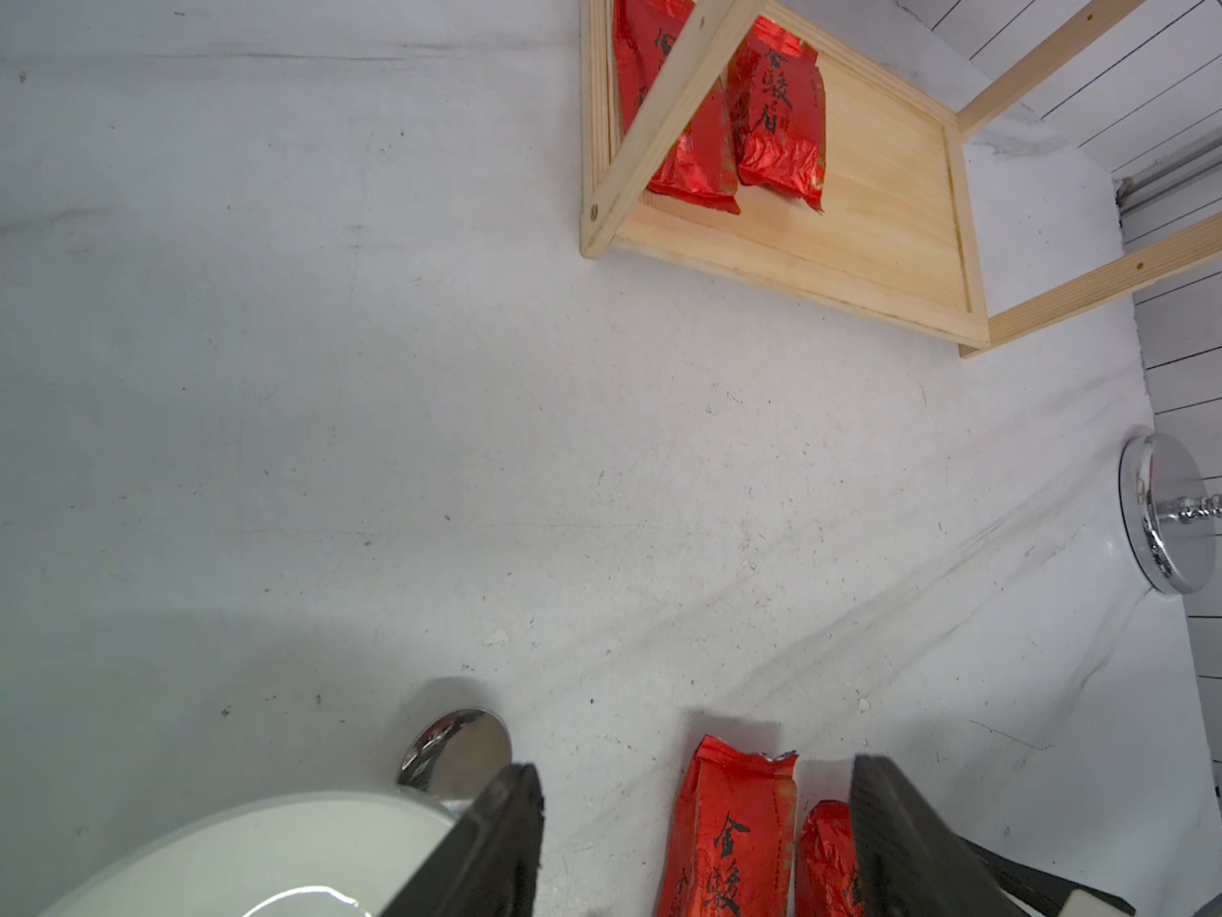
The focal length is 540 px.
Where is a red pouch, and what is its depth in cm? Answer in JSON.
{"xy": [722, 902], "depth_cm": 21.2}
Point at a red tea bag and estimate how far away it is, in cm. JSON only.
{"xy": [776, 91], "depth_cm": 27.7}
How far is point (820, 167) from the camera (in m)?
0.290
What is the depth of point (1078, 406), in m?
0.499
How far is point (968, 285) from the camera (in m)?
0.390
